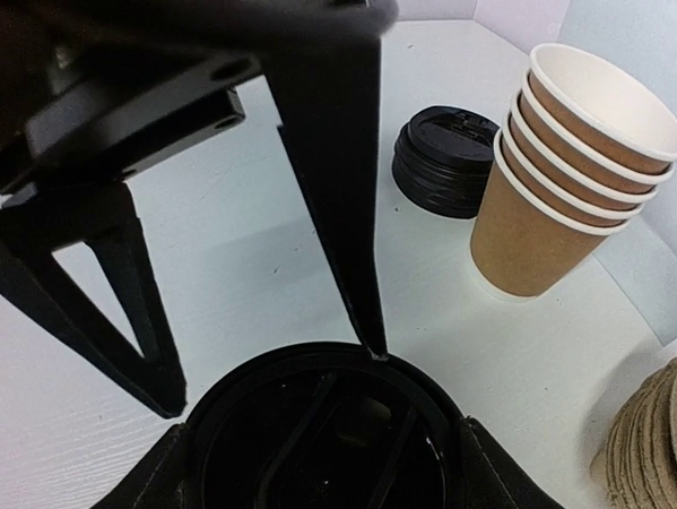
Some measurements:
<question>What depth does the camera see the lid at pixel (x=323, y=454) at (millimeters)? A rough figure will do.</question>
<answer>Approx. 91 millimetres</answer>
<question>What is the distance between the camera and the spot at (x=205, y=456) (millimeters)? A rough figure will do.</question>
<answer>Approx. 85 millimetres</answer>
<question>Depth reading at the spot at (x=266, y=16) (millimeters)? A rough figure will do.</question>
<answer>Approx. 54 millimetres</answer>
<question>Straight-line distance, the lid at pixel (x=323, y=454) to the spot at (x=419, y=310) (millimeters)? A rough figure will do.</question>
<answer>Approx. 150 millimetres</answer>
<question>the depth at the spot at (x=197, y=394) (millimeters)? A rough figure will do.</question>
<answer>Approx. 191 millimetres</answer>
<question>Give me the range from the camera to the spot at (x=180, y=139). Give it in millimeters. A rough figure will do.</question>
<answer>Approx. 104 millimetres</answer>
